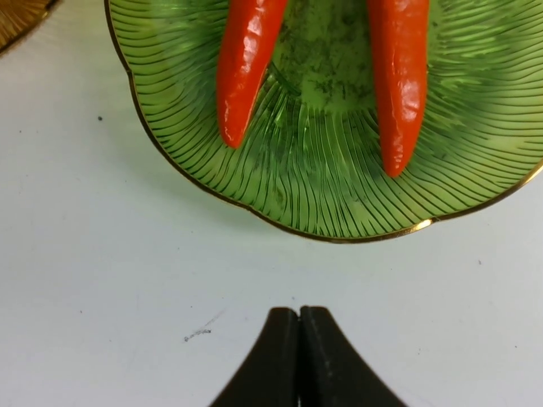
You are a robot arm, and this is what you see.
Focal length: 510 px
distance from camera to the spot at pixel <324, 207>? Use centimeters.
~27.8 centimeters
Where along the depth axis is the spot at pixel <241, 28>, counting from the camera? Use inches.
~10.6 inches
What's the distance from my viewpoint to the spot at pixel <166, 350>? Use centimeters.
~30.6 centimeters
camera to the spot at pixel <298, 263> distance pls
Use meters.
~0.299 meters
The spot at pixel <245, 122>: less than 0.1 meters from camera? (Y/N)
N
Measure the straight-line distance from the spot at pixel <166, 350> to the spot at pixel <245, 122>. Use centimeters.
~14.2 centimeters
